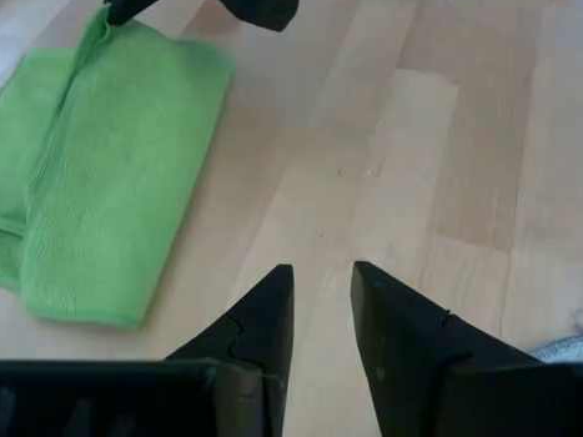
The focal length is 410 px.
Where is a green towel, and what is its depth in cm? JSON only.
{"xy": [46, 219], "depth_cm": 25.3}
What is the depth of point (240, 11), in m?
0.219
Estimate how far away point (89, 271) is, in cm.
24.3
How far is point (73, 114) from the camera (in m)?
0.263
